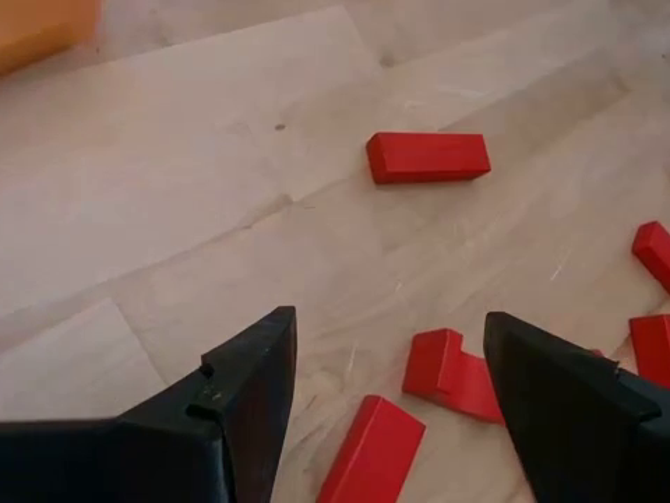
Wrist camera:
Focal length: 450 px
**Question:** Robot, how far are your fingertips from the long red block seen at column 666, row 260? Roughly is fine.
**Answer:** 32 cm.

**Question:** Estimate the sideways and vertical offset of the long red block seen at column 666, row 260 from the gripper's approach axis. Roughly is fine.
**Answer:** 23 cm right and 6 cm down.

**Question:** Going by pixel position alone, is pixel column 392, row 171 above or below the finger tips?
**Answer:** Above.

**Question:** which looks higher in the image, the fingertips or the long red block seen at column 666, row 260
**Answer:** The long red block seen at column 666, row 260.

